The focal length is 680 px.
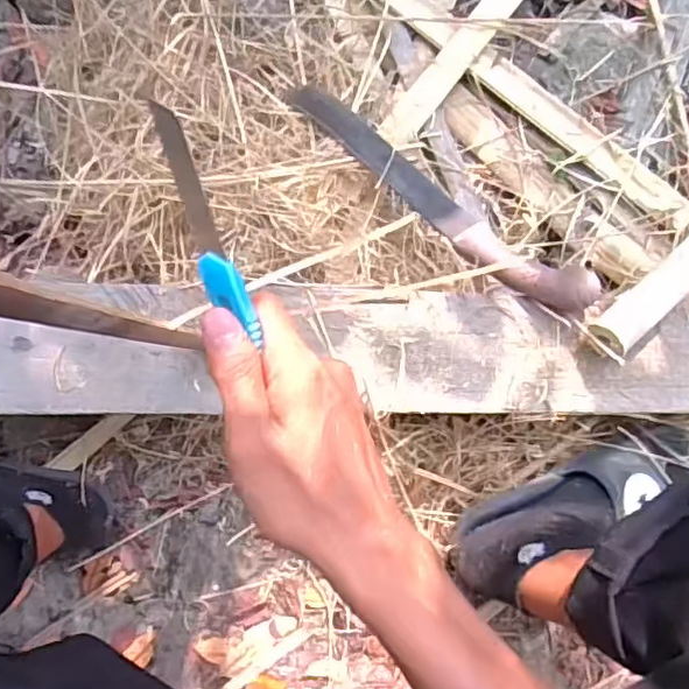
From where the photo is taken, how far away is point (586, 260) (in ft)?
2.366

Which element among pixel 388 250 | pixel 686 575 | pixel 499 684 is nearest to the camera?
pixel 499 684

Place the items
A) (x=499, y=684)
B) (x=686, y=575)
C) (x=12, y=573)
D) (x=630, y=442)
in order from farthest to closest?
(x=630, y=442) → (x=12, y=573) → (x=686, y=575) → (x=499, y=684)

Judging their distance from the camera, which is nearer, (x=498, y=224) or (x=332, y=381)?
(x=332, y=381)

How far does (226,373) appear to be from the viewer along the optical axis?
0.940ft

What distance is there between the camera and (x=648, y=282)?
0.586m

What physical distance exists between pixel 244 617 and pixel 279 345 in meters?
0.509

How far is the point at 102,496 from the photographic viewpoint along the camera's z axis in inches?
27.23

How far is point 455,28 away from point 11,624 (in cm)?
79.8

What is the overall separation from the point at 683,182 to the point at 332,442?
0.655 meters

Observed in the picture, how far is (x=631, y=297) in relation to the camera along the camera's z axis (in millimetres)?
578

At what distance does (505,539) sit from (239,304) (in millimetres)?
400

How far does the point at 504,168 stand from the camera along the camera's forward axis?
2.462ft

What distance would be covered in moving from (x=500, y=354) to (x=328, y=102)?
341 mm

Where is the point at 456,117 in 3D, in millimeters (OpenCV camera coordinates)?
(127, -256, 768)

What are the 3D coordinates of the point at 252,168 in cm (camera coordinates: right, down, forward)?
(-9.0, -17.3, 67.4)

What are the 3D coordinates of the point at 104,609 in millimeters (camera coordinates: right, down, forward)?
(-250, 276, 706)

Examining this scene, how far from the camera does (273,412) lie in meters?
0.279

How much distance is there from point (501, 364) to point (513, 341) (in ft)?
0.076

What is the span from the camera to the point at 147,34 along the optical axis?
2.350 ft

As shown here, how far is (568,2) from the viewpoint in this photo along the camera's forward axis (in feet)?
2.675

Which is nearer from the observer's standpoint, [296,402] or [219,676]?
[296,402]

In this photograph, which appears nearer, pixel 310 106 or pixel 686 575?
pixel 686 575
